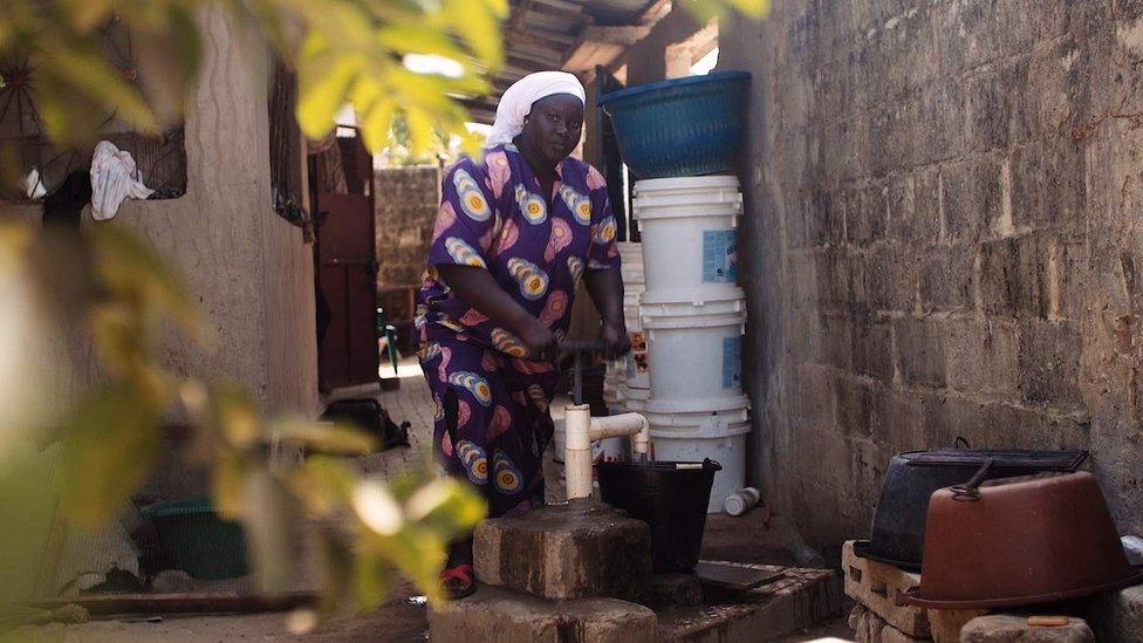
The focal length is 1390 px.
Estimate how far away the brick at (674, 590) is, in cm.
430.5
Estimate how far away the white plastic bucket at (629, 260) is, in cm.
760.5
